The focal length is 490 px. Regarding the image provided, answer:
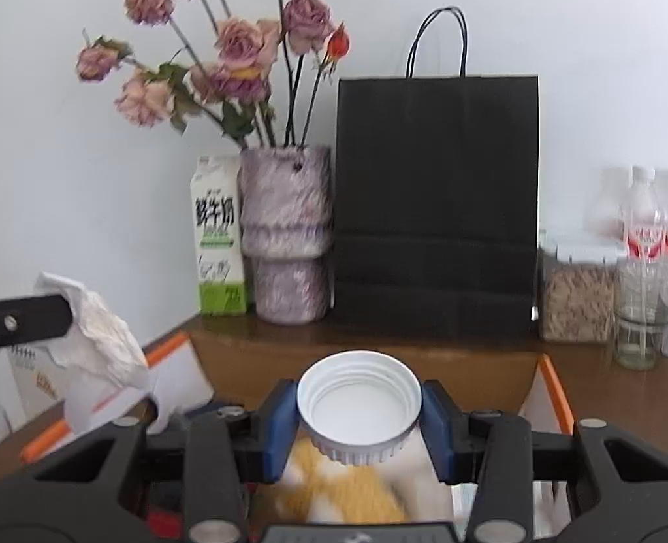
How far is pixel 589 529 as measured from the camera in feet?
0.17

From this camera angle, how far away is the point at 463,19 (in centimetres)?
58.7

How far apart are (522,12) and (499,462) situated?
0.67m

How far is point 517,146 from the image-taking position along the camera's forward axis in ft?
1.68

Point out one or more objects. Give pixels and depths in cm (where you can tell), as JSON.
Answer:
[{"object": "glass", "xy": [636, 327]}, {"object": "black paper bag", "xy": [437, 197], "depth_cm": 56.6}, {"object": "tissue", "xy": [101, 330]}, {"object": "box", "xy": [552, 379], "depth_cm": 32.3}, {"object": "white screw lid", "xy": [359, 402], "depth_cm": 14.2}, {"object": "milk carton", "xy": [219, 242], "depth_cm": 69.0}]

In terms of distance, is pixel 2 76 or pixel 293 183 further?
pixel 2 76

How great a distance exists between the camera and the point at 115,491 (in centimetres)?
6.4

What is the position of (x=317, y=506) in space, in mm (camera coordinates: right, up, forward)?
(-11, -129, 245)

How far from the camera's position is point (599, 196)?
1.951ft

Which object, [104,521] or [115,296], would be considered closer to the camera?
[104,521]

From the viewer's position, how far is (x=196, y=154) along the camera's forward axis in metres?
0.77

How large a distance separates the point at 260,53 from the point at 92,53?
0.26m

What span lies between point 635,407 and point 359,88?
480 millimetres

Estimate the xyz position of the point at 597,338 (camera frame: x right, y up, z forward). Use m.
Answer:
(0.331, -0.085, 0.543)

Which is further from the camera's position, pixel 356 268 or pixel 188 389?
pixel 356 268

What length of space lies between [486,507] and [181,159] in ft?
2.64

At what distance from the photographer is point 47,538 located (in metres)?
0.05

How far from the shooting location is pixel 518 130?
507mm
